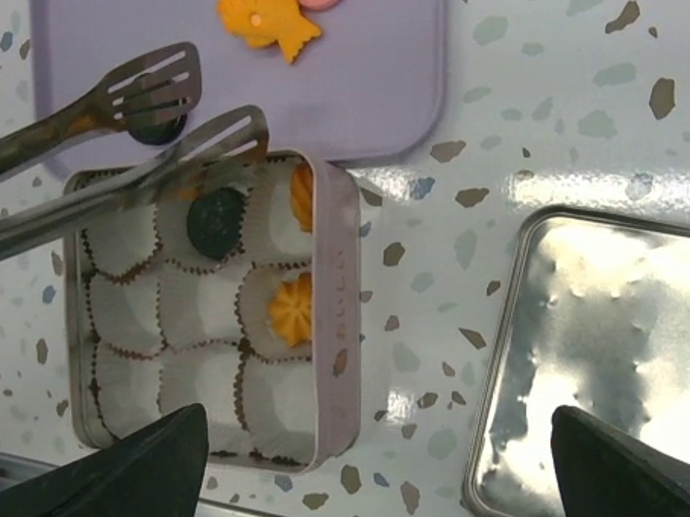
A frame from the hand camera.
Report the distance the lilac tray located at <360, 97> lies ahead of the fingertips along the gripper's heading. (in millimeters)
Approximately 264 mm

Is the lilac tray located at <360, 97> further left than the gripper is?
Yep

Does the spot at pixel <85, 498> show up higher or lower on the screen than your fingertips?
Lower

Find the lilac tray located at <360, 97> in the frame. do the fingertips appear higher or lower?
Lower

